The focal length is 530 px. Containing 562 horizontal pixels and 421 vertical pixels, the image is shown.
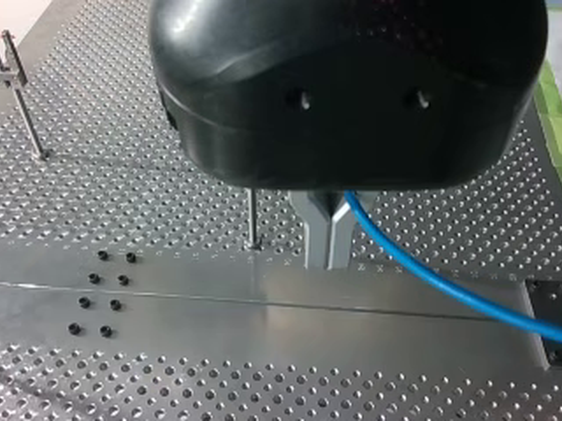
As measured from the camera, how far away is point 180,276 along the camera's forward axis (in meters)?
0.558

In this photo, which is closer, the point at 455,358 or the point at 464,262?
the point at 455,358

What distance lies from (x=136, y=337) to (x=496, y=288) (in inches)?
14.49

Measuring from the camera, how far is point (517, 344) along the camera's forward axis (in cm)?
51.1

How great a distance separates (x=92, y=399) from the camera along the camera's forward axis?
465 millimetres

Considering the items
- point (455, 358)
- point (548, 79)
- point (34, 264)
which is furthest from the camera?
point (548, 79)

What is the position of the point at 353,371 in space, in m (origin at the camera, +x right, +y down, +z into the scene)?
(0.067, 0.148, 0.489)

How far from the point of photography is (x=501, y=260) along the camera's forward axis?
0.583 meters

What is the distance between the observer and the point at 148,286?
21.56 inches

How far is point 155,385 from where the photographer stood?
0.475 meters

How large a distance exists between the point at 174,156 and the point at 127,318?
240 mm

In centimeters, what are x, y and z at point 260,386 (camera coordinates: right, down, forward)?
(-1.8, 15.8, 47.6)

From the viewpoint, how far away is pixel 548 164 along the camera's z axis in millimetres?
696

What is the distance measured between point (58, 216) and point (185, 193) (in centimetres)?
14.4

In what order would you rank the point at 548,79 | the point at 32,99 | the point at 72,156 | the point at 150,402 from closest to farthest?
the point at 150,402
the point at 72,156
the point at 32,99
the point at 548,79

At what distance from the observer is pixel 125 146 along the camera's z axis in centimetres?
69.8

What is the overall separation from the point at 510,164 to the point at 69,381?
0.574 meters

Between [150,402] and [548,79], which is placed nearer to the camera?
[150,402]

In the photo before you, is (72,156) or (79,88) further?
(79,88)

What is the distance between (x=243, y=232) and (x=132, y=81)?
1.121ft

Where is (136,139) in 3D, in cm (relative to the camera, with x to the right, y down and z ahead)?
(-19.1, -9.4, 70.8)

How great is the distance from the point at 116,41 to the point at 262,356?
2.010 feet

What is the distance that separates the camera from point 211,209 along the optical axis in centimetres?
62.5
